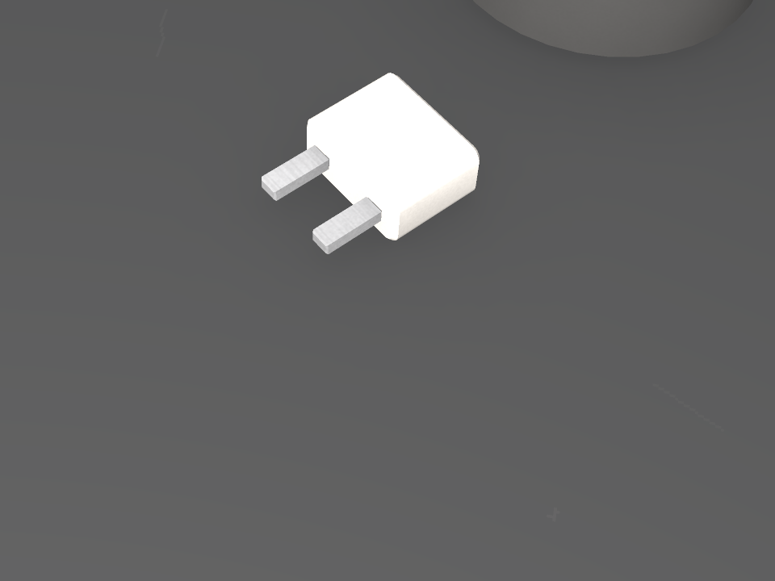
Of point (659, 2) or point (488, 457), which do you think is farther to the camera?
point (659, 2)

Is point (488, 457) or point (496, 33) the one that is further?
point (496, 33)

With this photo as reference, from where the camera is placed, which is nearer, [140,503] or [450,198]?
[140,503]

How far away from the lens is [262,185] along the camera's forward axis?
0.382m

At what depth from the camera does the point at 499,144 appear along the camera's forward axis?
0.404 metres

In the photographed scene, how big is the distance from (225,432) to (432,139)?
3.76 inches

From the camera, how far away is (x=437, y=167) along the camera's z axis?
1.233 ft

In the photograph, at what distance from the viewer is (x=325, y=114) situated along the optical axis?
384mm

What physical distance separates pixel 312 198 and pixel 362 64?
52mm

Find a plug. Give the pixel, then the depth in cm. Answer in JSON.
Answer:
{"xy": [381, 162], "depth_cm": 37.6}

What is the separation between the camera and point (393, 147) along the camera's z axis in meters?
0.379

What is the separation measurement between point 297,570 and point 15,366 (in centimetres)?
8.9

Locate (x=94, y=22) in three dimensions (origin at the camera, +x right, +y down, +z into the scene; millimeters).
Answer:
(-86, -79, 424)

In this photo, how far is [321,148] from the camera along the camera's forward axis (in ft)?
1.265

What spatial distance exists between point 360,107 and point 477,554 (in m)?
0.125

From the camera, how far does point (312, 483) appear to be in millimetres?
343

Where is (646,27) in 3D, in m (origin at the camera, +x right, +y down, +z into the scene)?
(0.073, -0.075, 0.410)

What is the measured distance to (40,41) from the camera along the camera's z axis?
0.419 m
